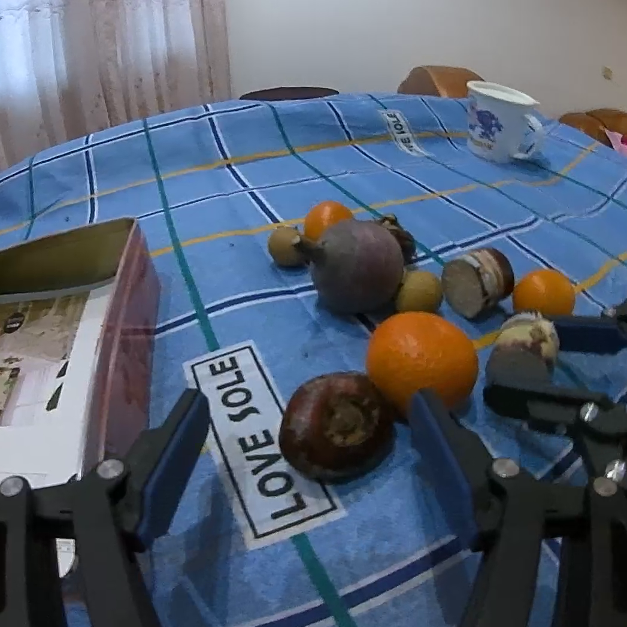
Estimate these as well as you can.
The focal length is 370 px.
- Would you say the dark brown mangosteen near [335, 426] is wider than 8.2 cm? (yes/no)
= no
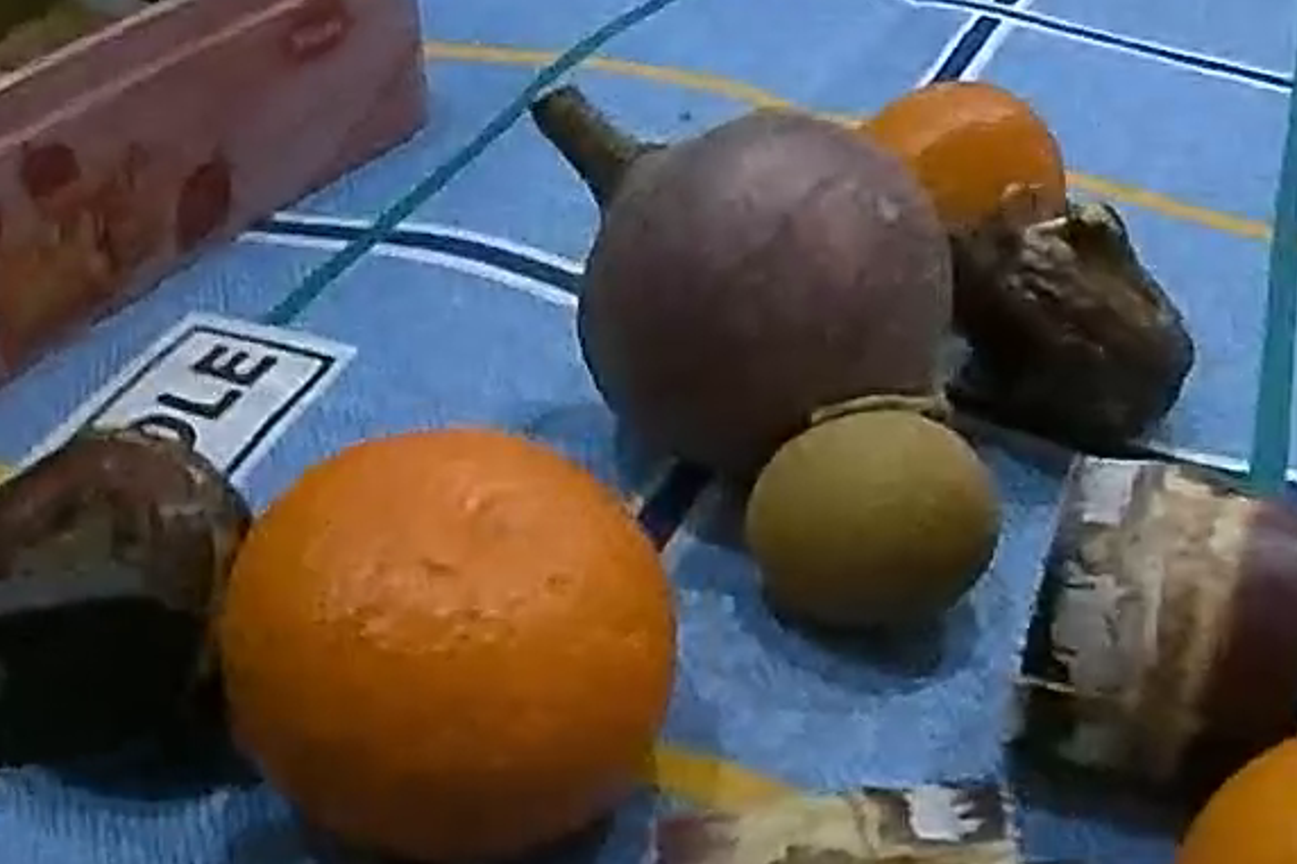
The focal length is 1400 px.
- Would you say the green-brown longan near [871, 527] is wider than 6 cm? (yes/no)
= no
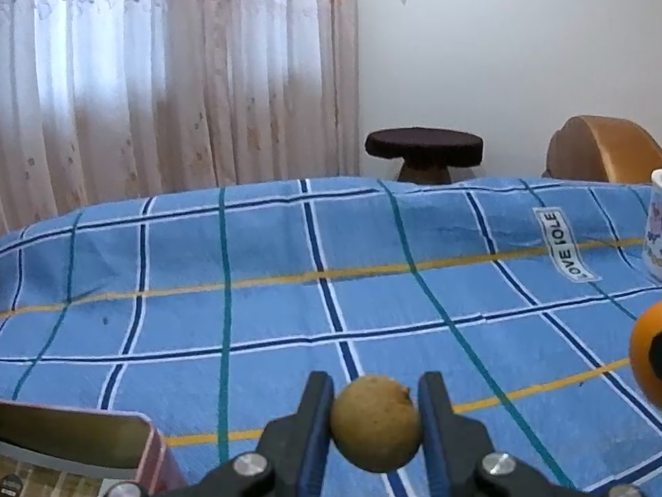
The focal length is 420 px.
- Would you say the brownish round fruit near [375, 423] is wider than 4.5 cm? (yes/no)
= no
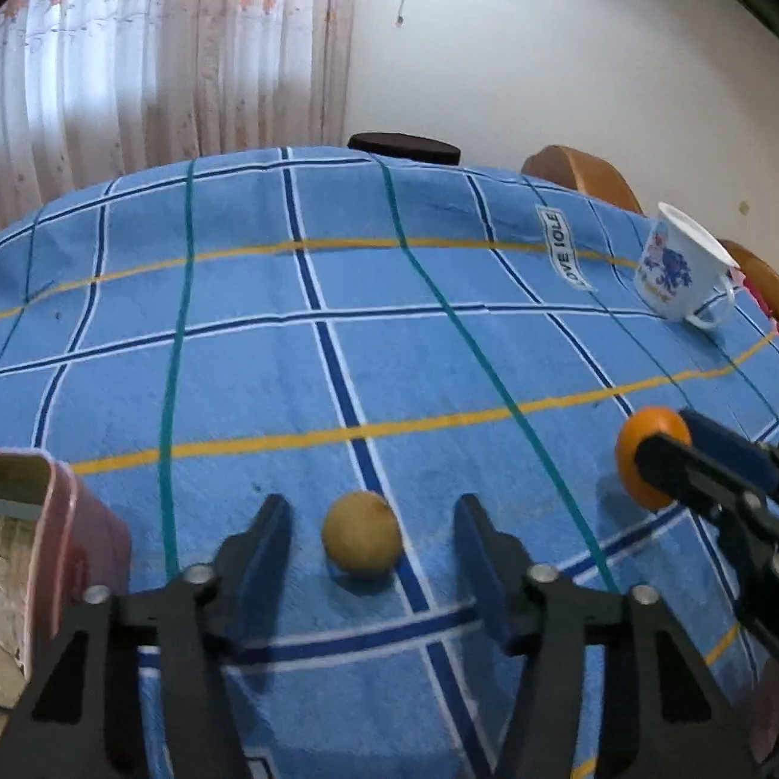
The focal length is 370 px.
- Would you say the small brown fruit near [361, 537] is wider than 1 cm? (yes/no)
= yes
